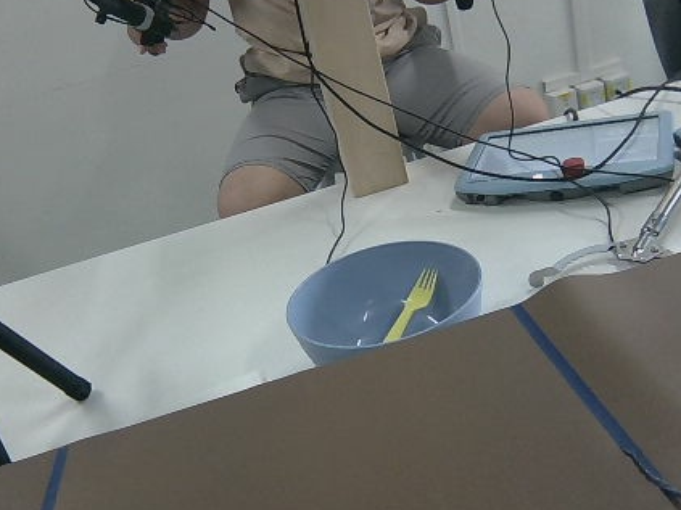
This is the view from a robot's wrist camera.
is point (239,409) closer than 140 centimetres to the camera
yes
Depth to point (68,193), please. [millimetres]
2332 millimetres
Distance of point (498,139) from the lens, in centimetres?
118.6 centimetres
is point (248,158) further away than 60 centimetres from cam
yes
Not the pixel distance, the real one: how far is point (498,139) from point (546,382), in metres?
0.710 metres
